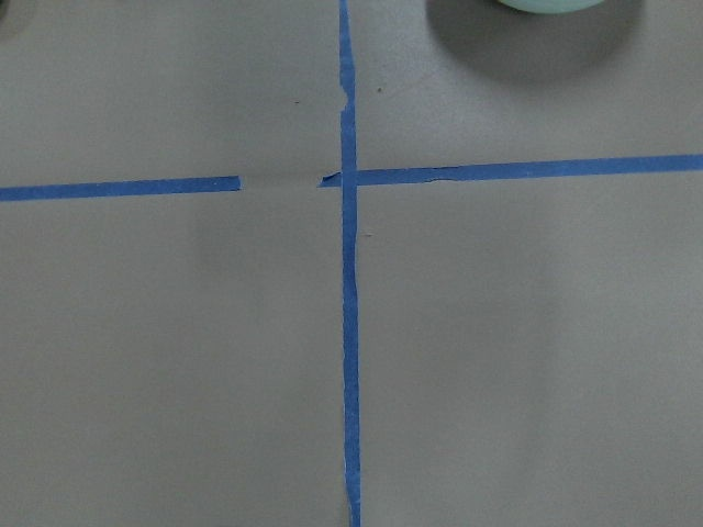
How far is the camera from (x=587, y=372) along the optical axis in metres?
0.306

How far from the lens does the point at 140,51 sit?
0.350 meters

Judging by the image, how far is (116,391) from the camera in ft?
1.096

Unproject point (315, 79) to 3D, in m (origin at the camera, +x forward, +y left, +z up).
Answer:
(0.336, 0.025, 0.121)

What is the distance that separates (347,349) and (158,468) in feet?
0.475

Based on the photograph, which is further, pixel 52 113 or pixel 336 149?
pixel 52 113

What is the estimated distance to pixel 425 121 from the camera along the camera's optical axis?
327 millimetres

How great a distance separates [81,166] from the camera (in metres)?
0.348

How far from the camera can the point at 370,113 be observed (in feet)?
1.086

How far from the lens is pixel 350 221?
1.073ft

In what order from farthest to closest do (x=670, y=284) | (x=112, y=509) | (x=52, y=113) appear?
(x=52, y=113), (x=112, y=509), (x=670, y=284)

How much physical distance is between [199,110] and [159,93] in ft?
0.101

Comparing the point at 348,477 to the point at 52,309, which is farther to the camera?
the point at 52,309

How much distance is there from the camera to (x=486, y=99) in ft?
1.064

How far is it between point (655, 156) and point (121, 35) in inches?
14.22

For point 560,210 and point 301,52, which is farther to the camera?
point 301,52

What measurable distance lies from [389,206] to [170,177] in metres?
0.148

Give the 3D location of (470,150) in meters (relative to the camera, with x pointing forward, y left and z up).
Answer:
(0.323, -0.075, 0.071)

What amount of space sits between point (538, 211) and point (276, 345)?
0.186 m

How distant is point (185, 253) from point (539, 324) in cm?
23.1

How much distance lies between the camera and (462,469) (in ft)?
1.013

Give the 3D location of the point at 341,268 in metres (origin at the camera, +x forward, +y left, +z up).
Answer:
(0.325, 0.008, -0.004)

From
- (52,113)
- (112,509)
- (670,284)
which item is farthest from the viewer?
(52,113)
